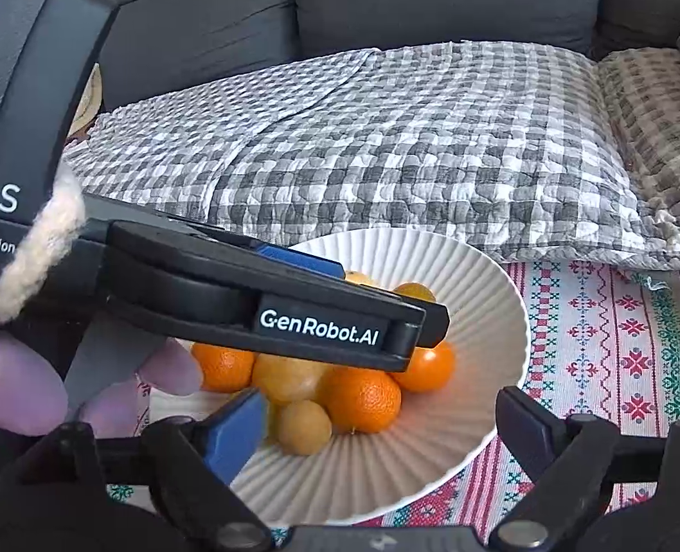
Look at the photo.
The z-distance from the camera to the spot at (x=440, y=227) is 33 centimetres.
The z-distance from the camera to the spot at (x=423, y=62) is 65 centimetres.
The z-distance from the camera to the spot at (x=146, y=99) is 98 centimetres.
